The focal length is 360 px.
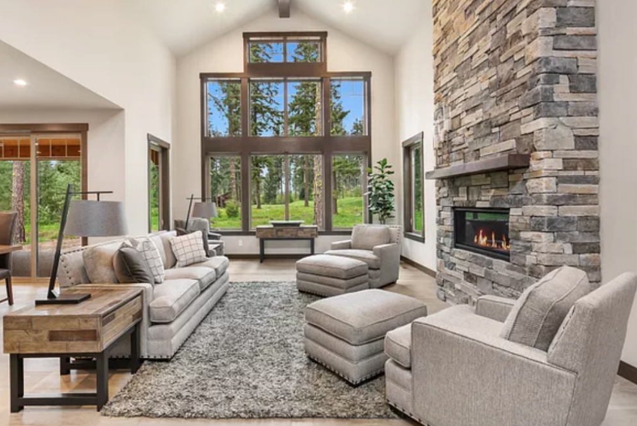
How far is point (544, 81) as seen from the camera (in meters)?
2.71

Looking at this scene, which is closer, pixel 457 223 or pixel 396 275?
pixel 457 223

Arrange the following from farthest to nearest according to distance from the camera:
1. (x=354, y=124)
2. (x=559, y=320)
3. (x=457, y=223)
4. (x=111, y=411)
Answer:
(x=354, y=124), (x=457, y=223), (x=111, y=411), (x=559, y=320)

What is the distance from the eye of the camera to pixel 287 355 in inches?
112

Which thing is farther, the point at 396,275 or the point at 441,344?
the point at 396,275

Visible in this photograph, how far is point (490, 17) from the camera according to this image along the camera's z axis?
3389 millimetres

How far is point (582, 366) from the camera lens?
142cm

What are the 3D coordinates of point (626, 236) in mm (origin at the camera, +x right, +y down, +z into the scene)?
(2099, 160, 2438)

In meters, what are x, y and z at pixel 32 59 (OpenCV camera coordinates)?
(-2.75, -1.47, 3.42)

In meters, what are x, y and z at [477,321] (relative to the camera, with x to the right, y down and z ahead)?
(0.98, 0.67, 2.20)

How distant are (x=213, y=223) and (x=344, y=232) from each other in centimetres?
287

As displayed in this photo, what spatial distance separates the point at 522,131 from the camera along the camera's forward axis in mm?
2943

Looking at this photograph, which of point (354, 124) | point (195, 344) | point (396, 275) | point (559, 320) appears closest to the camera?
point (559, 320)

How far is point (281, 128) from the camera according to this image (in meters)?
7.85

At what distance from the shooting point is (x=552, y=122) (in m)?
2.70

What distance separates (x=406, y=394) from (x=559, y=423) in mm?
739

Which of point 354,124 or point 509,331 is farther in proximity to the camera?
point 354,124

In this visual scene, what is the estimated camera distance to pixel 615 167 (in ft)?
8.27

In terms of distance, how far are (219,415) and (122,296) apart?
42.3 inches

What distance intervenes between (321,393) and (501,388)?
111cm

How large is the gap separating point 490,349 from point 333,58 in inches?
287

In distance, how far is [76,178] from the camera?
5511 mm

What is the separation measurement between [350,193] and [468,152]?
13.9 ft
